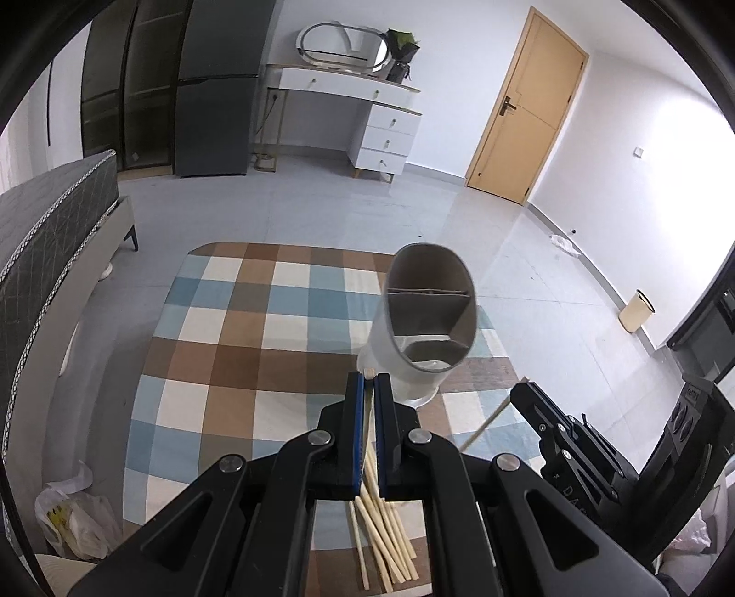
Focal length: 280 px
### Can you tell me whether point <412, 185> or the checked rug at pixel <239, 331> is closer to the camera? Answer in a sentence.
The checked rug at pixel <239, 331> is nearer the lens.

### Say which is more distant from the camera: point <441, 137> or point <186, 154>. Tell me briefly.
point <441, 137>

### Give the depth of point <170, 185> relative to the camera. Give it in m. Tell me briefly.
1.24 m.

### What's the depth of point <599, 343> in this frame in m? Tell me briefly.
Looks like 1.24 m.

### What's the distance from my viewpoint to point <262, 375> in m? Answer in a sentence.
I'd estimate 0.33 m.

